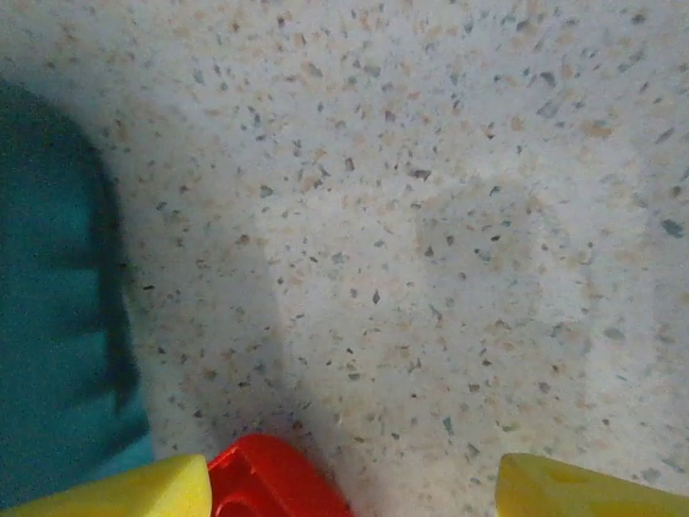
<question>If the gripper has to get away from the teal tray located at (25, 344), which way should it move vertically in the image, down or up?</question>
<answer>down</answer>
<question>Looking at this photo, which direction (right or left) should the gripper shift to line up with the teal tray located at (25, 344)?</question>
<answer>left</answer>
